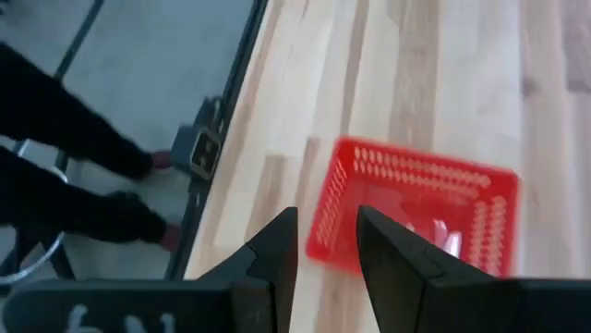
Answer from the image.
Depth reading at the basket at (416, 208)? That's 29.4 centimetres.
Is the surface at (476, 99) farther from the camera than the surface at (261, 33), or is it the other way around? It would be the surface at (261, 33).
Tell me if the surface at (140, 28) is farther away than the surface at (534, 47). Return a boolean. True
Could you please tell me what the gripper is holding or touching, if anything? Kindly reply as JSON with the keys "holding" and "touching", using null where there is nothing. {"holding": null, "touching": null}
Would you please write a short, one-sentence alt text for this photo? A blurry view from above shows black gripper fingers over a wooden tabletop with a container on it, while someone's dark-clothed legs are visible beyond the table's edge.
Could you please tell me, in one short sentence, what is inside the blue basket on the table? The basket is actually red rather than blue, and it seems to have something small and whitish inside, though it's too blurry to identify.
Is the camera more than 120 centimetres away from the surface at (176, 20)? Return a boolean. True
